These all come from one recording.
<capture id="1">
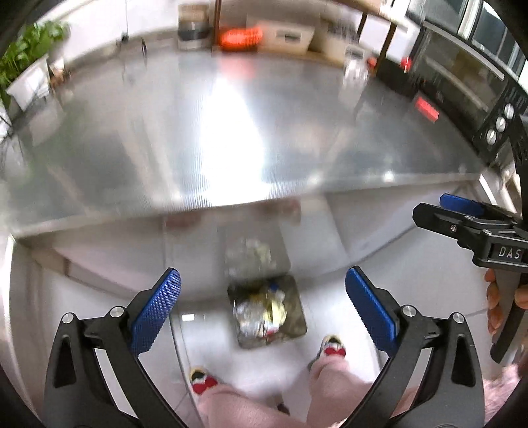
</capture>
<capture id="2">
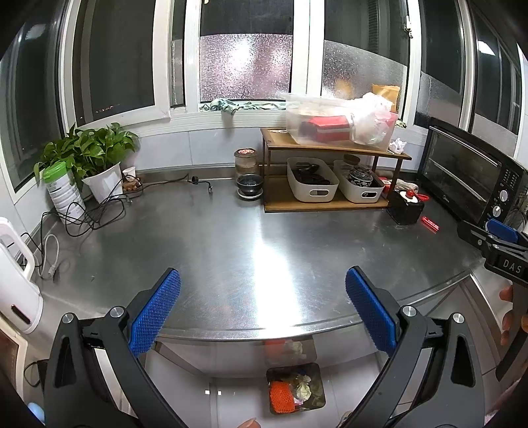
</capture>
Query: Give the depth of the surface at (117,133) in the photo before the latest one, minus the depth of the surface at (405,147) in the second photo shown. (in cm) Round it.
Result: -58
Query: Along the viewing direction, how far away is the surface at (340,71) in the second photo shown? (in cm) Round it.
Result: 59
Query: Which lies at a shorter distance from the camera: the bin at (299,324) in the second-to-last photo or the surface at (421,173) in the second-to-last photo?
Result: surface at (421,173) in the second-to-last photo
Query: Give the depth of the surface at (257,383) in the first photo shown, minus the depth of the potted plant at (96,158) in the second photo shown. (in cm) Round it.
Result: 15
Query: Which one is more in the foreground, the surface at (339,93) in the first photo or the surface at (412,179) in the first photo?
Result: surface at (412,179) in the first photo
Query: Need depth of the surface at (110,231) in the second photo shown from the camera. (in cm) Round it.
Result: 48
